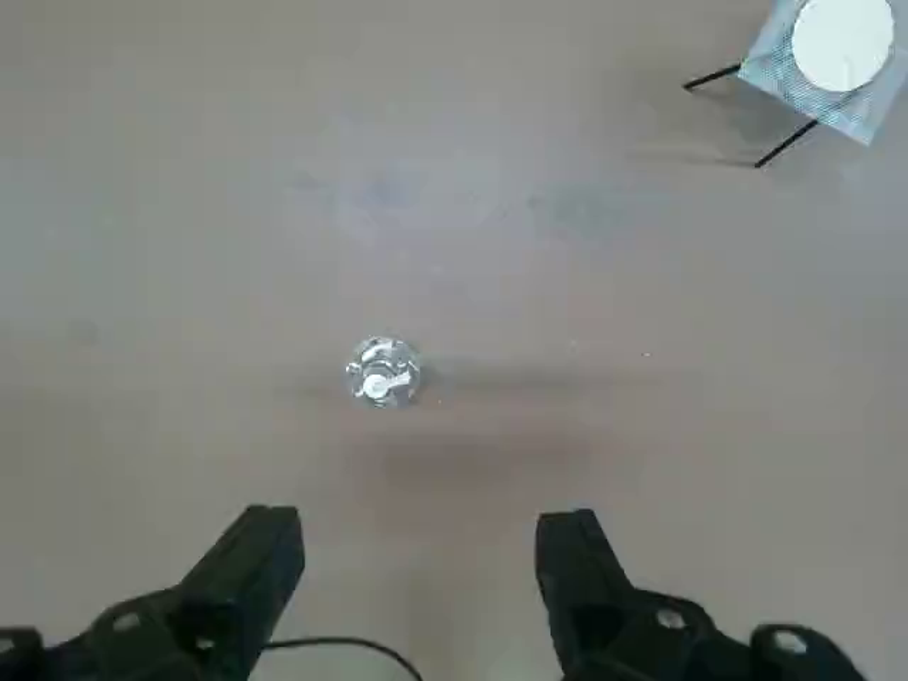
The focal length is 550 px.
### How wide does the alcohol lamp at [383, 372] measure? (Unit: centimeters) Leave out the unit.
8.1

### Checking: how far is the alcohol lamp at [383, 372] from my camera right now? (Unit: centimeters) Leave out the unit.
60.2

